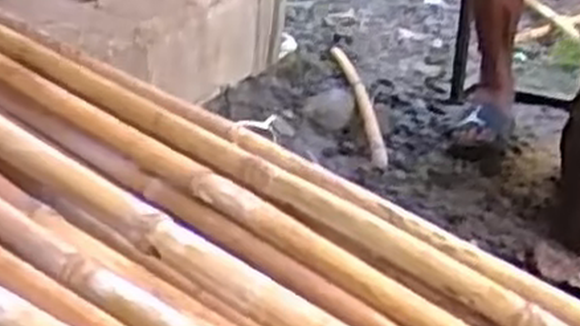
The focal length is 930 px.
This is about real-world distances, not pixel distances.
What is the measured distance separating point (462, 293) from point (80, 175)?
36.4 cm

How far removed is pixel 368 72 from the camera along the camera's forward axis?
2.41 m

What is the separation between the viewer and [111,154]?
0.97 m

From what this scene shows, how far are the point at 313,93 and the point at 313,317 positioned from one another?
1.36 metres

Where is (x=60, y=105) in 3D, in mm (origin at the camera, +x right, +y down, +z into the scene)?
(-252, -63, 1003)

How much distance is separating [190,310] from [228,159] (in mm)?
185

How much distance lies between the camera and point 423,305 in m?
0.81

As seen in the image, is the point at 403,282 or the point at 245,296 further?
the point at 403,282

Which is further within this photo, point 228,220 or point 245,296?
point 228,220

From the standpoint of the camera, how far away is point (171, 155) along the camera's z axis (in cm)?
93.4

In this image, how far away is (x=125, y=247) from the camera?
0.83m

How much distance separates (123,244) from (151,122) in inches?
6.52

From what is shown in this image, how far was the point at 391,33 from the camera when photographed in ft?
9.15

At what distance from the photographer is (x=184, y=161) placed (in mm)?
918

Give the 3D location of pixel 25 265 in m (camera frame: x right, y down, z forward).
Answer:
(-0.222, 0.086, 0.759)

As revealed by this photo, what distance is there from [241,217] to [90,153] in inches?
8.44

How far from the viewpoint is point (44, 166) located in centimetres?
88.1

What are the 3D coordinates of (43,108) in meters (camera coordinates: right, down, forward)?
(-0.274, -0.061, 1.014)

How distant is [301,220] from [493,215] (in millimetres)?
794

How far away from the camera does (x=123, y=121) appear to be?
97.4 cm
